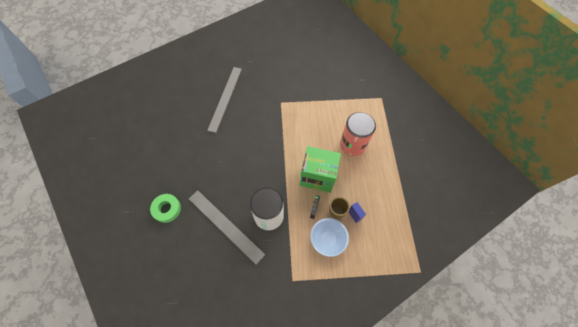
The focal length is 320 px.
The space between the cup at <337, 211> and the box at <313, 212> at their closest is 27 millimeters.
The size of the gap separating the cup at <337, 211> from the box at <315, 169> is 28 millimeters.
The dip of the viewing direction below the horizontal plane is 65 deg.
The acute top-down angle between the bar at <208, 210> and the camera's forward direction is 49 deg.
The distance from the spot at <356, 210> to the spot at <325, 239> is 104 millimeters.
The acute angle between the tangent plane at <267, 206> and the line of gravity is 90 deg.
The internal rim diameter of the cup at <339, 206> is 41 millimeters.
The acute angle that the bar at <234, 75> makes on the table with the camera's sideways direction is 76 deg.
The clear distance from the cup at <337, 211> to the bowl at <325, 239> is 5 millimeters.
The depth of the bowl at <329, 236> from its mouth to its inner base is 25 millimeters.
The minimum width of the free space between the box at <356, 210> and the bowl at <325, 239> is 36 millimeters.
